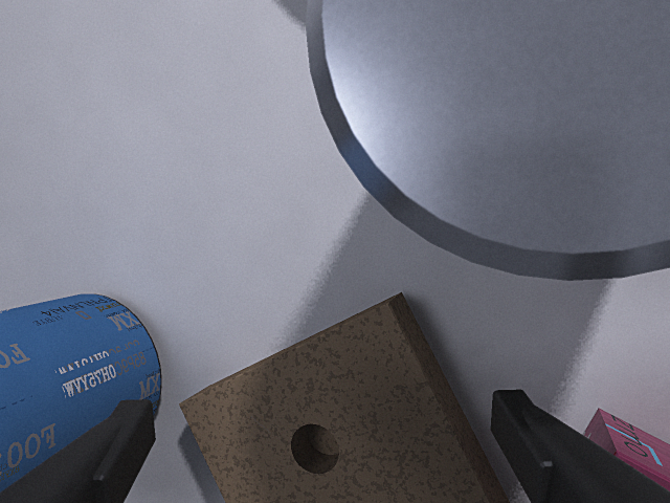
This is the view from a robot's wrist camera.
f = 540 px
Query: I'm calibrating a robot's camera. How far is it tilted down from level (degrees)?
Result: 71°.
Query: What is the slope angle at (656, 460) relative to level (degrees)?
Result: 90°.
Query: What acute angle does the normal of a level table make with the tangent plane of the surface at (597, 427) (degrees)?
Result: 0°.
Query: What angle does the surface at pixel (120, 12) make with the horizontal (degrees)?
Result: 0°.
